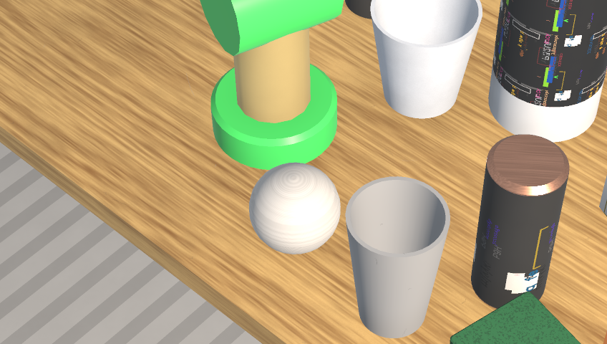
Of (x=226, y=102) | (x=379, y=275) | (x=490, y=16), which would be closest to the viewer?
(x=379, y=275)

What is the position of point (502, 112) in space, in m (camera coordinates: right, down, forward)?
(0.158, -0.047, 1.014)

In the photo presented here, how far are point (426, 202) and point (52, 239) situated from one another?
45.39 inches

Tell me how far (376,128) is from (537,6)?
0.176 meters

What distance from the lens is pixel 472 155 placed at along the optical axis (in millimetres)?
1004

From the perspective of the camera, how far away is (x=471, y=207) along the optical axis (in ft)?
3.179

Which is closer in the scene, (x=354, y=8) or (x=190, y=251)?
(x=190, y=251)

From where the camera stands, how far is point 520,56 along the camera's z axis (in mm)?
958

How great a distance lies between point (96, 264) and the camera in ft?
6.153

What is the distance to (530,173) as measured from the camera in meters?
0.813

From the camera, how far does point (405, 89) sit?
1.005 m

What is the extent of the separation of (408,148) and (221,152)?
148 mm

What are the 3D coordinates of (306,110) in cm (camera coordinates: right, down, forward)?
(0.2, -4.8, 99.1)

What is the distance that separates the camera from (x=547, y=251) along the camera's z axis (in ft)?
2.826

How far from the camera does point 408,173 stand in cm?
99.3

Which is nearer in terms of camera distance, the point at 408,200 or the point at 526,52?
the point at 408,200

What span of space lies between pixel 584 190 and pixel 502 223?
168mm
